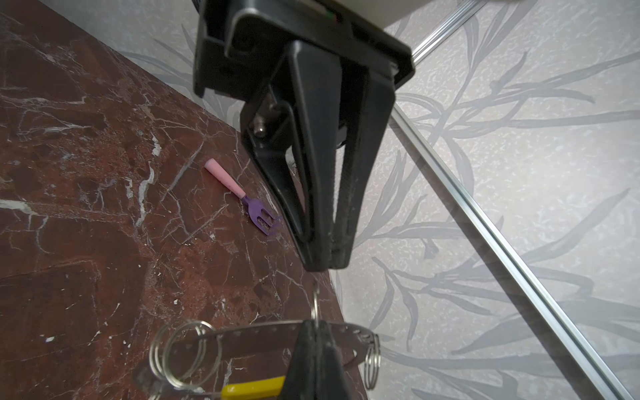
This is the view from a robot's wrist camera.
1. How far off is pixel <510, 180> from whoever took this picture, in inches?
Roughly 19.4 inches
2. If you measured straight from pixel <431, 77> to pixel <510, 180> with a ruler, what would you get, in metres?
Roughly 0.367 metres
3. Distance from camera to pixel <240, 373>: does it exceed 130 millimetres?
Yes
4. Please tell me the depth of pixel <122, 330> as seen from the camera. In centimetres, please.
Roughly 25.2 centimetres
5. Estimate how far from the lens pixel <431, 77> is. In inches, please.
Roughly 26.7 inches
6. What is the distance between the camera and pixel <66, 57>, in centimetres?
Roughly 37.9 centimetres
